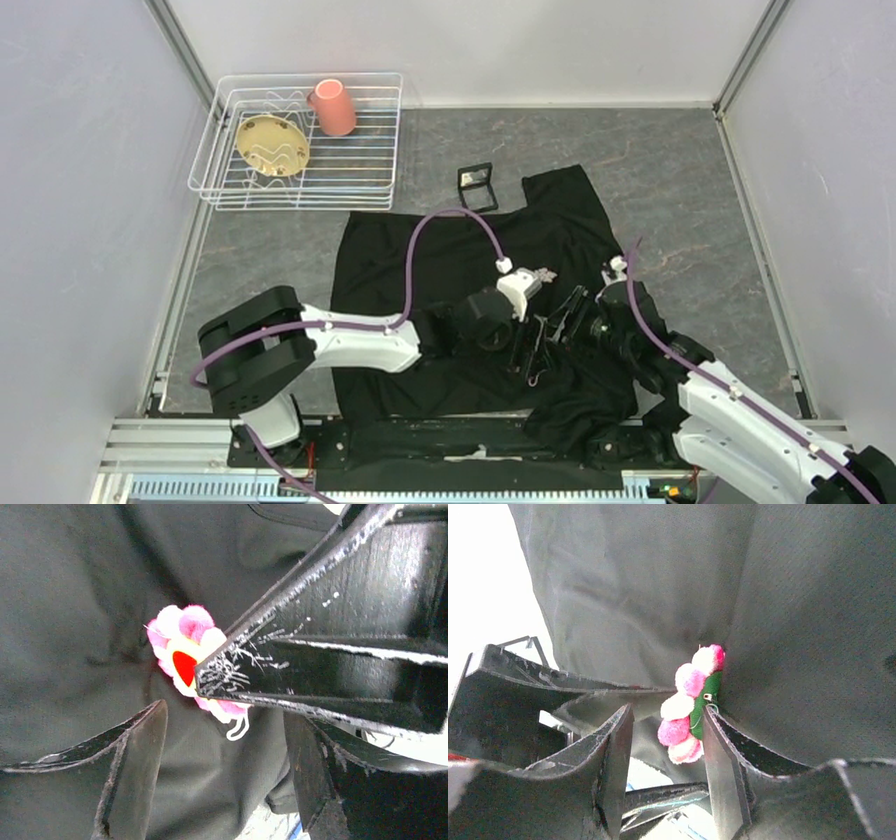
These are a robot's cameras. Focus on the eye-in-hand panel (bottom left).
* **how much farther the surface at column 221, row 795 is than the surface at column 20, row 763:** 50mm
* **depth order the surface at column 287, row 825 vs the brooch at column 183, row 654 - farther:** The surface at column 287, row 825
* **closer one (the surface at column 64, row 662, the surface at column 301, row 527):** The surface at column 64, row 662
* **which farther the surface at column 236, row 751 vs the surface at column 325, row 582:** The surface at column 236, row 751
